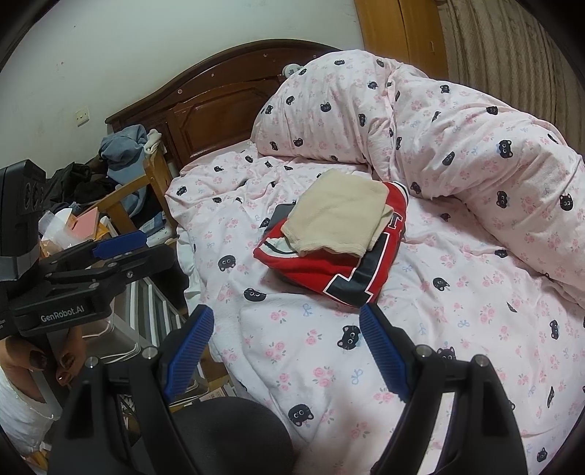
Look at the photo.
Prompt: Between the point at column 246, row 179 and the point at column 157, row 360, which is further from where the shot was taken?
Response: the point at column 246, row 179

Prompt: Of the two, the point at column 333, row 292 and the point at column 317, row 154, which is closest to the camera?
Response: the point at column 333, row 292

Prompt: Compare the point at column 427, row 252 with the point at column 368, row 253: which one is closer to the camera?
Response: the point at column 368, row 253

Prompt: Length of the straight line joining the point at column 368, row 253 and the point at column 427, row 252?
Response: 16.0 centimetres

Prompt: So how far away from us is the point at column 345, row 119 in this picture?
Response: 51.7 centimetres

